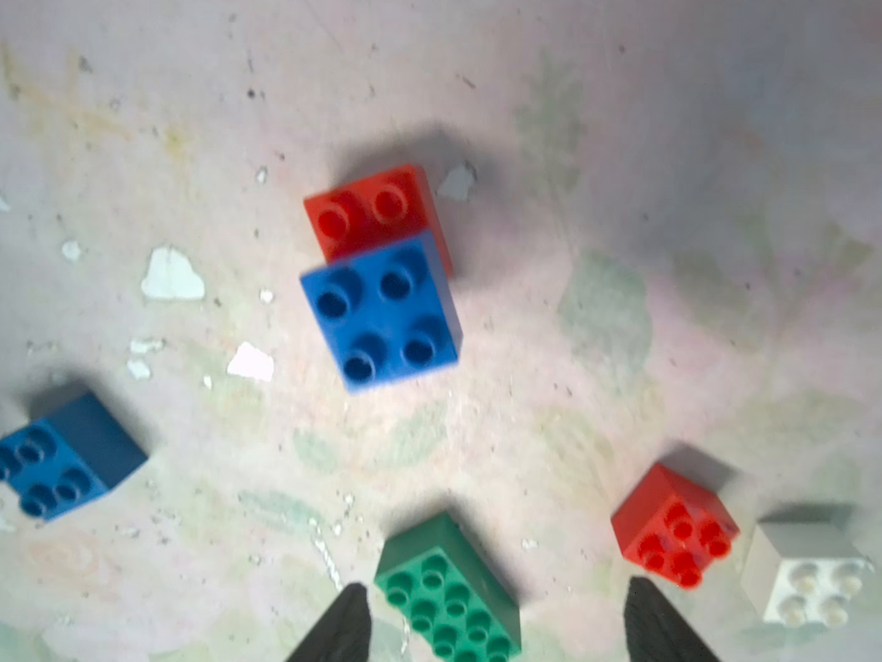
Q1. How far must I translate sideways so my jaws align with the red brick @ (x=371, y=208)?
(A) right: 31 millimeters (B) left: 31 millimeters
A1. B

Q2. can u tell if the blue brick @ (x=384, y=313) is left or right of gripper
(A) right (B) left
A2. B

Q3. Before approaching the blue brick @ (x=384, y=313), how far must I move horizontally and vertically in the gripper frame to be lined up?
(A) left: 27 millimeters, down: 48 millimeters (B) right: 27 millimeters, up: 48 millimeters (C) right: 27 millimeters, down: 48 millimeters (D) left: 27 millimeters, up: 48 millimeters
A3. D

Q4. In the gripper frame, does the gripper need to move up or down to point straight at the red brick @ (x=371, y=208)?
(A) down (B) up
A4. B

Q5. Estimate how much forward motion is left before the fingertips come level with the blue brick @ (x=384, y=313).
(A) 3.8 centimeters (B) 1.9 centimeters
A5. A

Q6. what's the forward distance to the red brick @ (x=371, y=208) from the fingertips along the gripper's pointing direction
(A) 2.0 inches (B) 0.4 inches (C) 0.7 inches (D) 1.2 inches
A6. A

